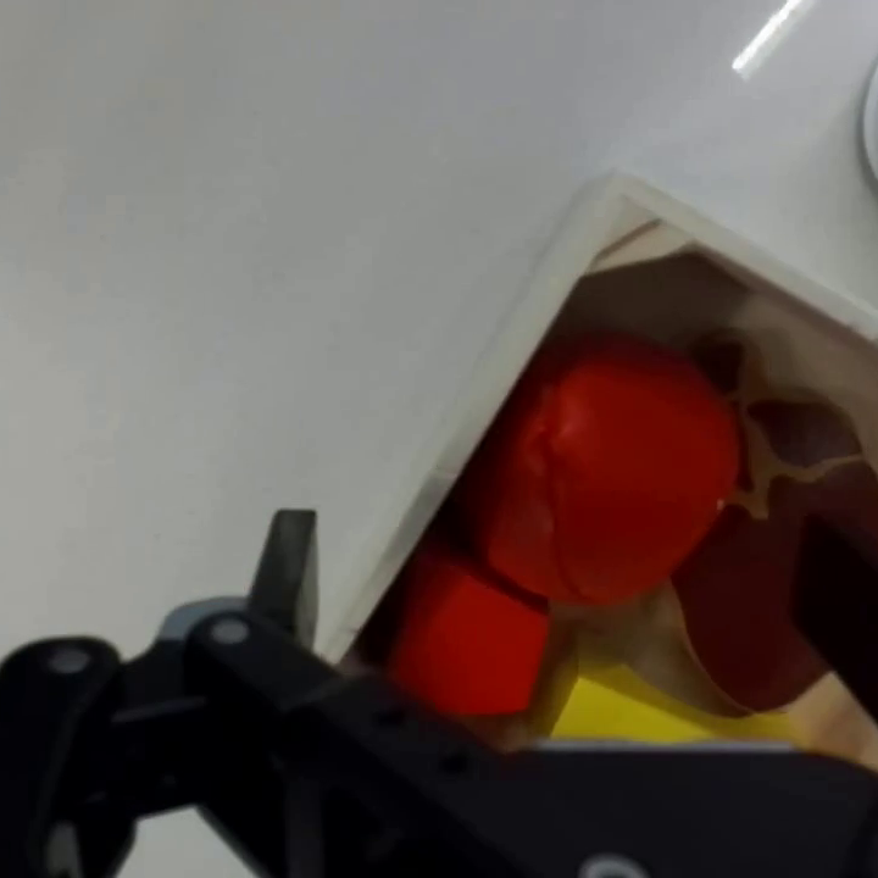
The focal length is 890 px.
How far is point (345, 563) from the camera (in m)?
0.244
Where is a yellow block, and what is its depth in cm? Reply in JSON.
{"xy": [599, 703], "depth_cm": 20.9}
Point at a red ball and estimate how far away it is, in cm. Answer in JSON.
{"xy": [599, 477], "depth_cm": 17.4}
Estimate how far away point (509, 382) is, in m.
0.166
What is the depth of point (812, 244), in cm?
20.6
